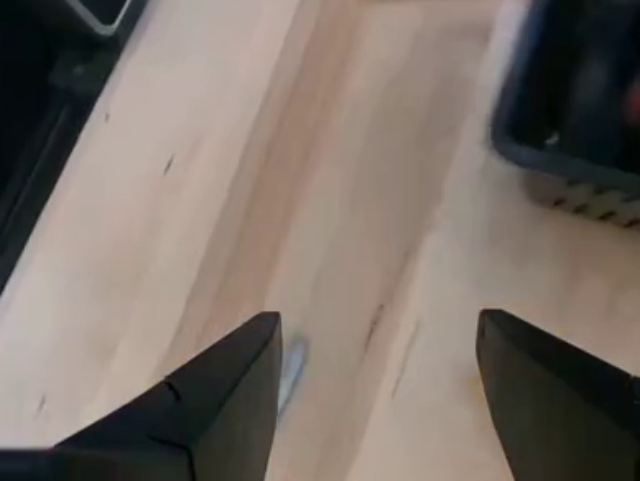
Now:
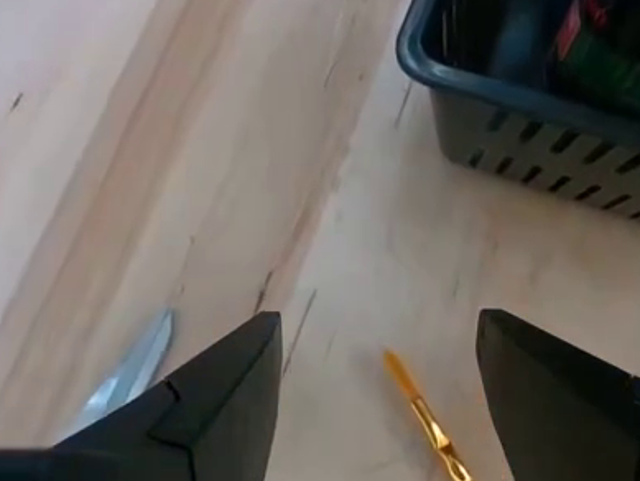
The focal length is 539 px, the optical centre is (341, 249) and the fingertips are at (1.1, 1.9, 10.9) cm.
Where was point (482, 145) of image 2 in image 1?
[563, 195]
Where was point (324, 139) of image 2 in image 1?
[421, 186]
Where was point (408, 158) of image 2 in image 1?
[494, 200]
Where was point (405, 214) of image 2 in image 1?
[494, 250]
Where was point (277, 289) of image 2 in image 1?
[386, 320]
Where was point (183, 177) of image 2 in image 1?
[305, 225]
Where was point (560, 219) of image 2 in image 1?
[637, 252]
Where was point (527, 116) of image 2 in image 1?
[597, 184]
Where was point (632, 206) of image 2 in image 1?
out of view
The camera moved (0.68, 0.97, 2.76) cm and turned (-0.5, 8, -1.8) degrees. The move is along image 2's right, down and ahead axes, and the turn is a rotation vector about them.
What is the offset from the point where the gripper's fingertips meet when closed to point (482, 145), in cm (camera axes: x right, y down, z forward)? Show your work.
Match in image 1: (563, 195)
Lens distortion: small
Without the rotation = (563, 195) rotated by (0.5, -8, 1.8) degrees = (481, 198)
Shift in y = 198 - 145 = 53 px
Pixels from centre = 198 - 249 = -51 px
Depth = (focal length * move down - pixels from centre * move ahead) / shift = (539 * 0.97 - (-51) * 2.76) / 53 = (522.83 - (-140.76)) / 53 = 663.59 / 53 = 12.5 cm
Right of the camera = (x - centre x) * depth / focal length = (482 - 341) * 12.5 / 539 = 3.3 cm
Down from the camera = (y - centre y) * depth / focal length = (145 - 249) * 12.5 / 539 = -2.4 cm
From the fingertips = (right, down, depth) - fingertips = (3.3, -2.4, 12.5) - (1.1, 1.9, 10.9) = (2.2, -4.3, 1.6) cm
Between the fingers? no
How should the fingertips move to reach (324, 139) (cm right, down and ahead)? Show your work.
Match in image 1: (421, 186)
Lens distortion: small
Without the rotation = (421, 186) rotated by (0.5, -8, 1.8) degrees = (347, 183)
Shift in y = 183 - 139 = 44 px
Pixels from centre = 183 - 249 = -66 px
Depth = (focal length * move down - pixels from centre * move ahead) / shift = (539 * 0.97 - (-66) * 2.76) / 44 = (522.83 - (-182.16)) / 44 = 704.99 / 44 = 16.0 cm
Right of the camera = (x - centre x) * depth / focal length = (324 - 341) * 16.0 / 539 = -0.5 cm
Down from the camera = (y - centre y) * depth / focal length = (139 - 249) * 16.0 / 539 = -3.3 cm
From the fingertips = (right, down, depth) - fingertips = (-0.5, -3.3, 16.0) - (1.1, 1.9, 10.9) = (-1.6, -5.2, 5.1) cm
Between the fingers? no
